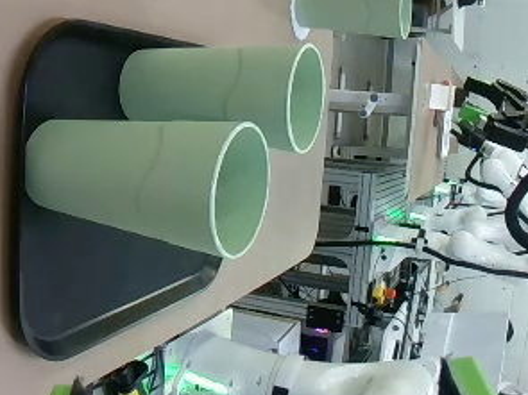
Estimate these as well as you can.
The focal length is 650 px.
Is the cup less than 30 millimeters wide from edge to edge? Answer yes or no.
No
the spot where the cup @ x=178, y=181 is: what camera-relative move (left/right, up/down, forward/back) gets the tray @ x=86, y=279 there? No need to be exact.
100 millimeters right / 91 millimeters up / 148 millimeters back
